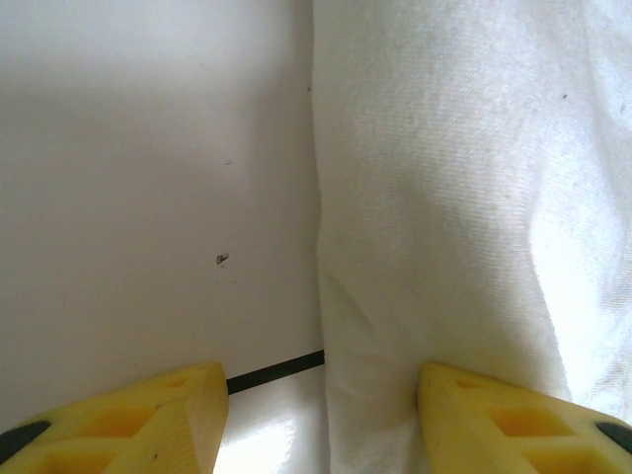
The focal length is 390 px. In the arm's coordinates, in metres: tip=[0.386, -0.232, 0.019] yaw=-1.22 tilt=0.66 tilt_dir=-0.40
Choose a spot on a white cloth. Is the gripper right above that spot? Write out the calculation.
White cloth: pixel (523, 285)
Going straight down, the gripper lands at: (301, 369)
Offset right in the image ≈ 0.035 m
Offset up in the image ≈ 0.023 m
Image right, in the arm's axes = (cos(yaw), sin(yaw)) = (cos(-1.22), sin(-1.22)) = (0.344, -0.939)
Image up, in the arm's axes = (-sin(yaw), cos(yaw)) = (0.939, 0.344)
Move = offset right · image right + offset up · image up = 0.035 · (0.344, -0.939) + 0.023 · (0.939, 0.344) = (0.034, -0.025) m
Goal = tip + move = (0.386, -0.232) + (0.034, -0.025) = (0.420, -0.257) m
Length of the move = √(0.034² + (-0.025)²) = 0.042 m
Lined up (within 0.02 m)? 0.042 ≥ 0.02, so no
